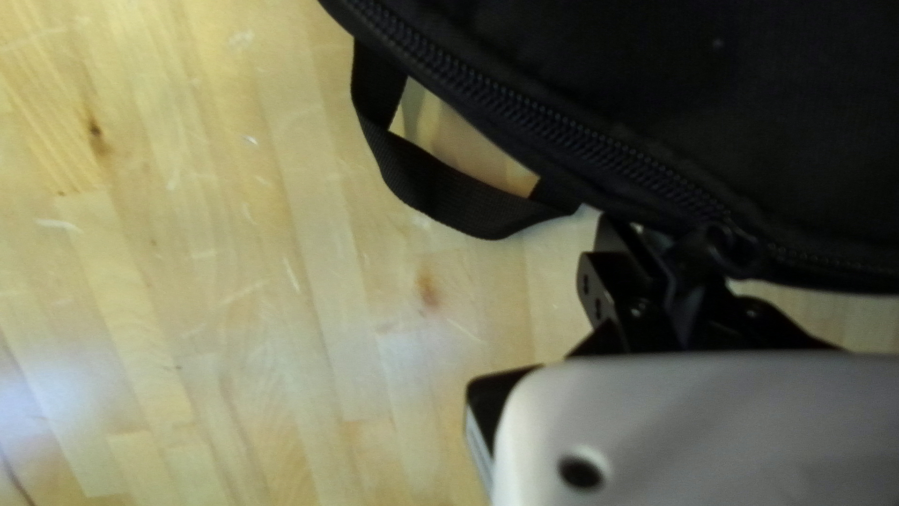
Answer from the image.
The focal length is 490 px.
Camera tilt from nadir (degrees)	21
